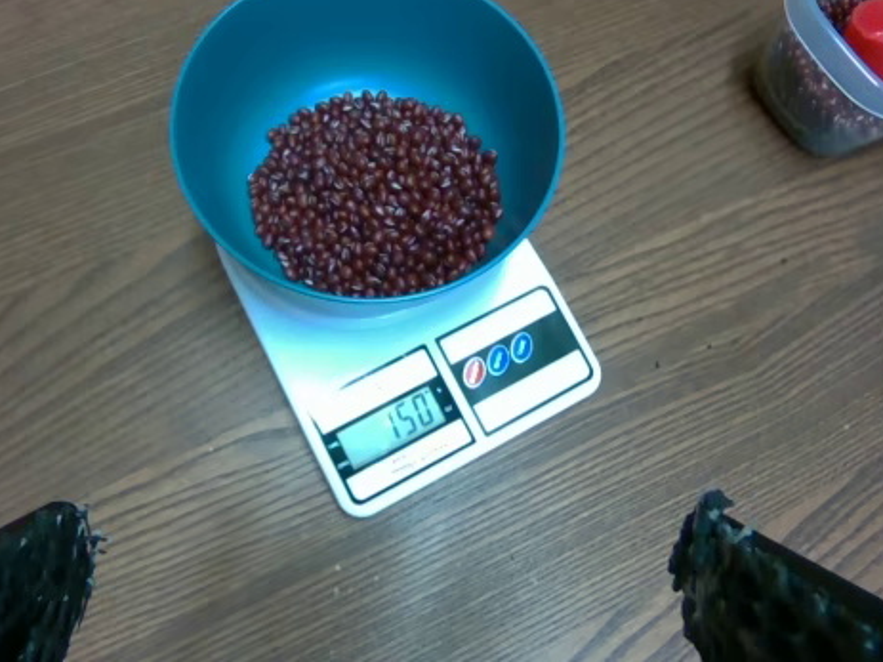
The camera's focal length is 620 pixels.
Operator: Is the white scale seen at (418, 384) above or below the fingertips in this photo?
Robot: above
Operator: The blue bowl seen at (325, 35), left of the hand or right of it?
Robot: left
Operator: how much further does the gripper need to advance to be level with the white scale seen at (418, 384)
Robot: ~0.201 m
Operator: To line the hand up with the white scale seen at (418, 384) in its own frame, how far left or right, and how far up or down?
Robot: right 0.013 m; down 0.098 m
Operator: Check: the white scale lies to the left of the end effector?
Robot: no
